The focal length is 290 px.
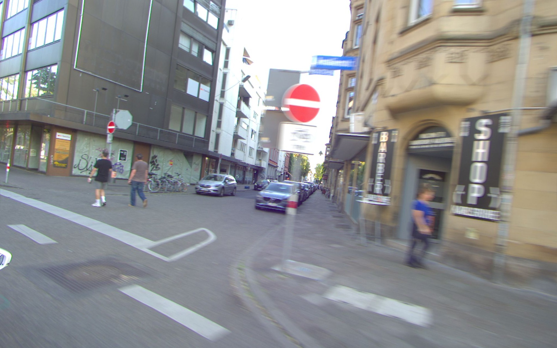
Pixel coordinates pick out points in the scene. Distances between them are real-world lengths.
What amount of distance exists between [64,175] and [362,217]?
55.9 ft

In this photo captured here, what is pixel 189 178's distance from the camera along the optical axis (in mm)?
24446

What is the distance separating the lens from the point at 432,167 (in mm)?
7821

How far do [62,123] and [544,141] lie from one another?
19.8 meters

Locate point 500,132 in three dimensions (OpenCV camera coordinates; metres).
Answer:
(4.21, -0.91, 5.46)

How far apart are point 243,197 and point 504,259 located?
17.2 m

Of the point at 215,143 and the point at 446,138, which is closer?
the point at 446,138

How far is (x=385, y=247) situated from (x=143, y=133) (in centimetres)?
1859

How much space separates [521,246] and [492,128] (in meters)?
2.17

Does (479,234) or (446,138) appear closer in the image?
(479,234)

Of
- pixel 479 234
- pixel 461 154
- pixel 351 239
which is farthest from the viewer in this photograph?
pixel 351 239

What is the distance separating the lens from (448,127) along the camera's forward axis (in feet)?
21.0

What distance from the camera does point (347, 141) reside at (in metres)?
9.68

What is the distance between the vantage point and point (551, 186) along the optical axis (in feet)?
16.2

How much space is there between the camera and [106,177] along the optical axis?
8.96m

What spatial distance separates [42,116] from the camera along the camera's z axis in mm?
14938

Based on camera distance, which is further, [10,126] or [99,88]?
[10,126]

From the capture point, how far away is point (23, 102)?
741 inches

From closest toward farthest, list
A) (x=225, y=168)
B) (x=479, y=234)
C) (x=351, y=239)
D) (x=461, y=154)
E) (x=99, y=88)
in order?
(x=479, y=234) → (x=461, y=154) → (x=351, y=239) → (x=99, y=88) → (x=225, y=168)

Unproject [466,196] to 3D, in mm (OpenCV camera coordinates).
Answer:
(3847, 283, 5908)

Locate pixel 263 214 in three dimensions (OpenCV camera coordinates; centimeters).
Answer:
(-73, 138, 1256)

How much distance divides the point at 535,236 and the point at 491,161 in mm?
1447

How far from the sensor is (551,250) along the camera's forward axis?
490 centimetres
